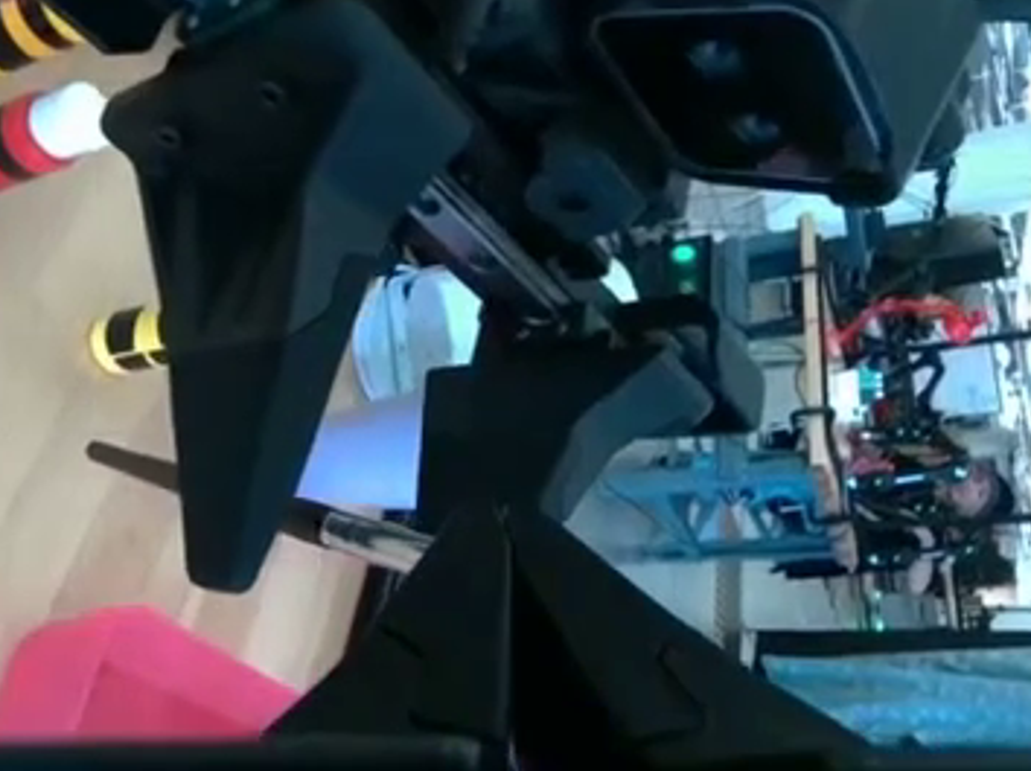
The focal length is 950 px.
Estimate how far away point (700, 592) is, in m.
4.392
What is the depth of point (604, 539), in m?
3.661
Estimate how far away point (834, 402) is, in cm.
343.0
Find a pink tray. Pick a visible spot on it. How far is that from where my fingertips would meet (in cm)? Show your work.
Where the fingertips would meet: at (510, 546), depth ≈ 10.9 cm
Pink tray: at (88, 670), depth ≈ 39.9 cm
Forward = object depth − fingertip depth = 39.9 − 10.9 = 29.0 cm
Right of the fingertips ≈ -15.0 cm
Down from the fingertips ≈ 10.2 cm
Straight-line distance = √(forward² + right² + down²) = √(29.0² + (-15.0)² + 10.2²) = 34.2 cm
